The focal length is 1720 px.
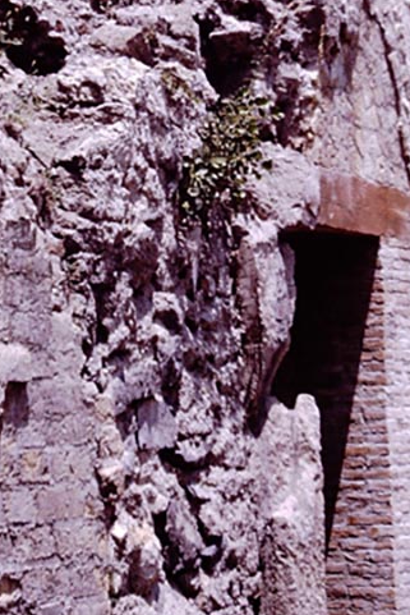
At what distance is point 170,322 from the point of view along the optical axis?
22.7ft

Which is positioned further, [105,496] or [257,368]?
[257,368]

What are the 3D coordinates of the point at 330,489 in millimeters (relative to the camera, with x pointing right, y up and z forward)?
(658, -952, 9172)

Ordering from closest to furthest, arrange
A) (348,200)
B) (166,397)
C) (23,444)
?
1. (23,444)
2. (166,397)
3. (348,200)

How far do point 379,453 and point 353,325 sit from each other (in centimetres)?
68

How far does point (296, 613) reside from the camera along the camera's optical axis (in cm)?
753

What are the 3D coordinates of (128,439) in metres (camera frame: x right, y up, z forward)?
(-0.29, -0.49, 6.53)

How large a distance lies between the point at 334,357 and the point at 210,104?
2.14 metres

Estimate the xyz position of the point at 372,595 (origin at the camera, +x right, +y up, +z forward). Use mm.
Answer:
(855, -1466, 8957)

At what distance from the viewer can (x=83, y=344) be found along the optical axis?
247 inches

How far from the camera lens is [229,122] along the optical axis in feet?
24.5

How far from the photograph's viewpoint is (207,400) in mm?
7189

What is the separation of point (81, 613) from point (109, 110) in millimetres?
1873

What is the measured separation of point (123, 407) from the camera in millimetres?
6482

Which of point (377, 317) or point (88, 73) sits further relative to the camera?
point (377, 317)

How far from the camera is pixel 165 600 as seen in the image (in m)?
6.68

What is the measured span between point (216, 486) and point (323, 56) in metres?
2.41

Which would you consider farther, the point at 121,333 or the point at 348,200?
the point at 348,200

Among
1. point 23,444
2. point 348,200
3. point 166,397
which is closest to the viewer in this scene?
point 23,444

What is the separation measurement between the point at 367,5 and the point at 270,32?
4.06 feet

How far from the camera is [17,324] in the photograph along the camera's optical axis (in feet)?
19.1

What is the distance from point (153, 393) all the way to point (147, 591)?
752 mm

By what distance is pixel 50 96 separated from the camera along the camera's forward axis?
6512mm
